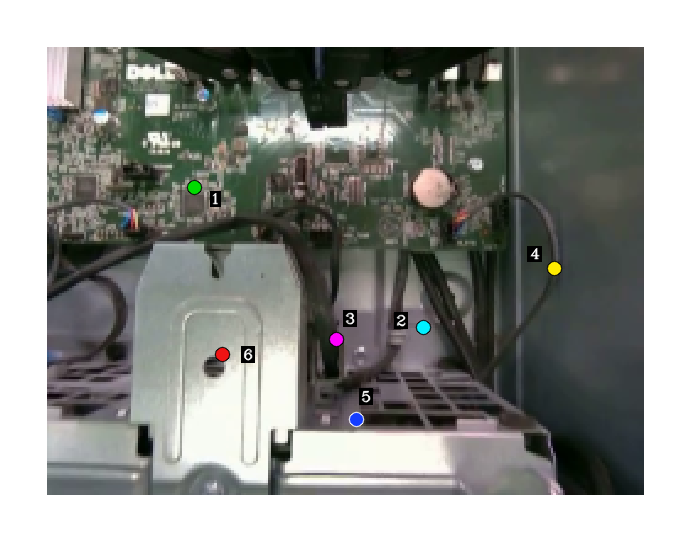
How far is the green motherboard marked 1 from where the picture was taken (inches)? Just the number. 7.6
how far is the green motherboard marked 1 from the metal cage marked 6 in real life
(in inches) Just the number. 4.6
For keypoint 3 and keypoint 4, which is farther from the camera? keypoint 4
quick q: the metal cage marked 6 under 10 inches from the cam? Yes.
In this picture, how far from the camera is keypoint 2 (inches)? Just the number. 8.0
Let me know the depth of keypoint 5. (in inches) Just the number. 4.6
